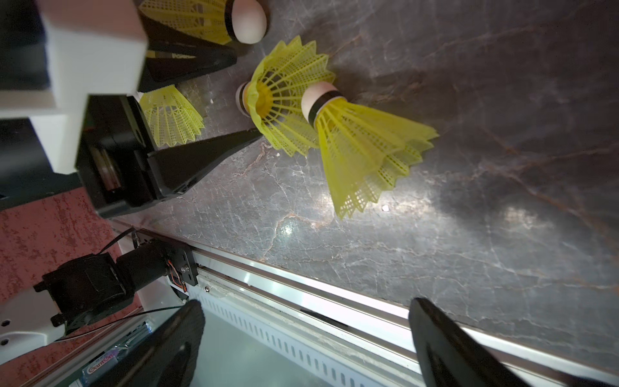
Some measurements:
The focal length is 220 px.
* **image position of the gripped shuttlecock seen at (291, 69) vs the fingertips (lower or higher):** higher
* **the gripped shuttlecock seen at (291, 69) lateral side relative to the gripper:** left
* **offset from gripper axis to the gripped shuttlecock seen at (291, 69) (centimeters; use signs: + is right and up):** (-1, 9)
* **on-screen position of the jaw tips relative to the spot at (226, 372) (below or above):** above
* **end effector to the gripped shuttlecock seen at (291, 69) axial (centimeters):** 10
